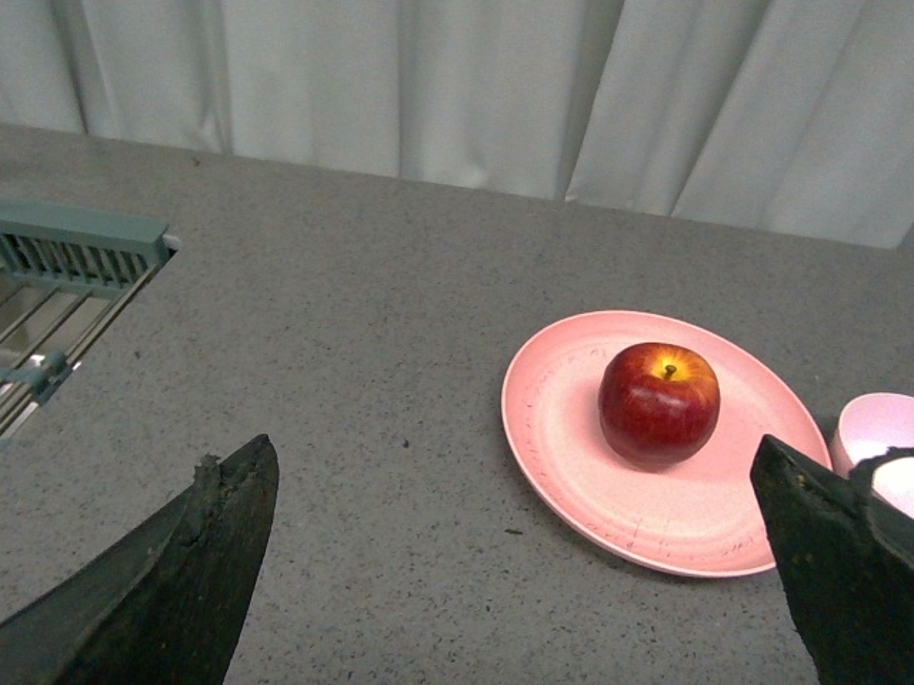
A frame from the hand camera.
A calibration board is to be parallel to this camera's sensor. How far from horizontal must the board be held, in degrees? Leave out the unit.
48
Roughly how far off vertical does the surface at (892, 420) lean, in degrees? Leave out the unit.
21
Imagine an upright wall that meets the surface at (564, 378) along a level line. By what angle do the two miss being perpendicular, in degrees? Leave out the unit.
8
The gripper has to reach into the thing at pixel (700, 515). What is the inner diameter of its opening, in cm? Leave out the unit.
22
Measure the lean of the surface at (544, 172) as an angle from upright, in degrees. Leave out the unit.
2
